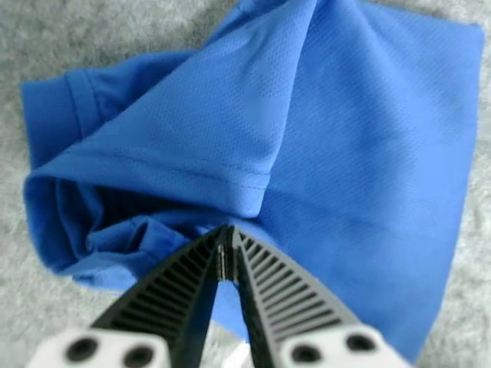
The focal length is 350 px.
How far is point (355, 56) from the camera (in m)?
0.141
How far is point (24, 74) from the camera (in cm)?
14.9
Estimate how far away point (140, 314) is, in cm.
8.4
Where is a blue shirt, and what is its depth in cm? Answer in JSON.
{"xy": [345, 153], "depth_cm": 15.0}
